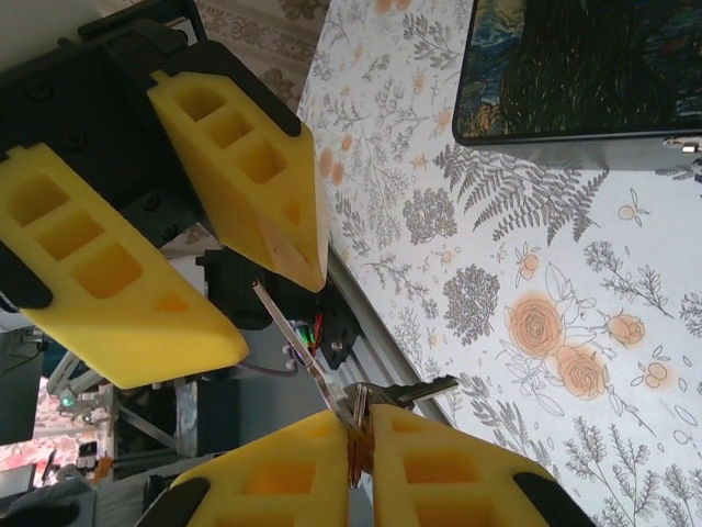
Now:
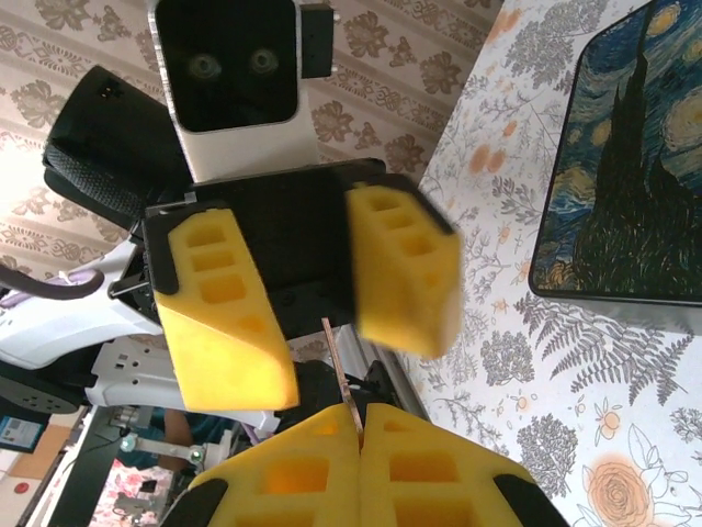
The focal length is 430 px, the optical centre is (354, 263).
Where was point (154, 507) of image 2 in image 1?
[102, 404]
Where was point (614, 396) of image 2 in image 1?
[533, 239]
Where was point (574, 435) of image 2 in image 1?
[496, 280]
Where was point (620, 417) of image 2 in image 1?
[538, 258]
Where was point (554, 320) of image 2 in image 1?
[475, 170]
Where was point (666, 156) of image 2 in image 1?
out of view
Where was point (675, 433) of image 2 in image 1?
[587, 265]
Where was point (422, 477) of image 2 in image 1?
on the gripper
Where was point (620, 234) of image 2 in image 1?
[551, 64]
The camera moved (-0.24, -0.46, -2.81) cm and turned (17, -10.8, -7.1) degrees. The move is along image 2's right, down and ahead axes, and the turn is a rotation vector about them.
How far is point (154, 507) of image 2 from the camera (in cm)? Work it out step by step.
Match in image 1: (102, 404)
Lens distortion: small
Without the rotation = (102, 404) rotated by (-17, 10.8, 7.1) degrees = (152, 511)
Parallax in y = 511 − 507 = 4 px, too small to triangulate
Depth ≈ 353.5 cm
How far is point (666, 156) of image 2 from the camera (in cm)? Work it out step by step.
Match in image 1: out of view, so can't triangulate
Depth ≈ 20.4 cm
